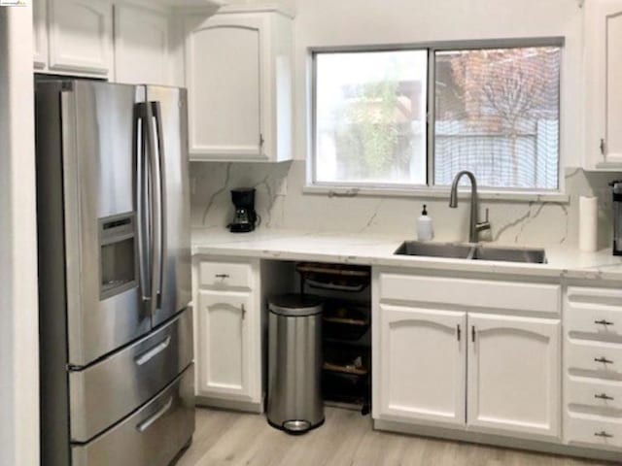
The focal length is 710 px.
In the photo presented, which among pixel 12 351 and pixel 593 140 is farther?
pixel 593 140

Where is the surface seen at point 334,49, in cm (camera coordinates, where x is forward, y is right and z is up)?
(396, 13, 103)

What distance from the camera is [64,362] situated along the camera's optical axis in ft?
7.97

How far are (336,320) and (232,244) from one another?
2.17 ft

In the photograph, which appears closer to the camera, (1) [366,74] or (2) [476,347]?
(2) [476,347]

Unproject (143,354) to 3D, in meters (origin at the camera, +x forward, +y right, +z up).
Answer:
(2.78, -0.66, -0.48)

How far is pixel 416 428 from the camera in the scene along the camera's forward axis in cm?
341

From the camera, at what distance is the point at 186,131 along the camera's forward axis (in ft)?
9.92

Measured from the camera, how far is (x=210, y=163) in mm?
4184

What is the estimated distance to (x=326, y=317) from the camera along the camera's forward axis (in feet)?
12.1

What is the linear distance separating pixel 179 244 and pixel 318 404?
3.72 ft

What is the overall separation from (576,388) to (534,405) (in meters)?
0.20

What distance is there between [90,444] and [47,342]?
1.28 ft

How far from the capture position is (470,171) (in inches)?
151

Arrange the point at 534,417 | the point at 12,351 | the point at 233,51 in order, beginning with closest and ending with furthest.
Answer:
the point at 12,351, the point at 534,417, the point at 233,51

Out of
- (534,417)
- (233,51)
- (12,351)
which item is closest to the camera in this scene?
(12,351)

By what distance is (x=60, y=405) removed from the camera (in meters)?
2.45

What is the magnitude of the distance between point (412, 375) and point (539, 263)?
2.55 feet

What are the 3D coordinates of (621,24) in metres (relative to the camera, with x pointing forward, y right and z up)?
(3.09, 1.36, 0.91)

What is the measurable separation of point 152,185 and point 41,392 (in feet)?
2.78

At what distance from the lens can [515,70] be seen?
369cm

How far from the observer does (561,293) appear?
120 inches

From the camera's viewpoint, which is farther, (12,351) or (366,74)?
(366,74)
